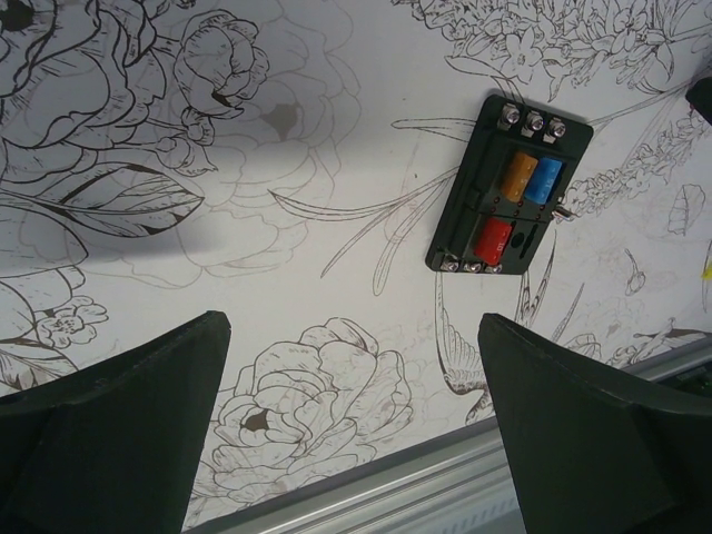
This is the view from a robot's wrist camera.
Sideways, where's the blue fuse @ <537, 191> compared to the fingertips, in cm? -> 8.5 cm right
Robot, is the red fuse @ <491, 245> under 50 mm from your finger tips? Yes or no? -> no
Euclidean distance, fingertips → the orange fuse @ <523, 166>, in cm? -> around 9.9 cm
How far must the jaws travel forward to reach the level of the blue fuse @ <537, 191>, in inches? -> around 2.5 in
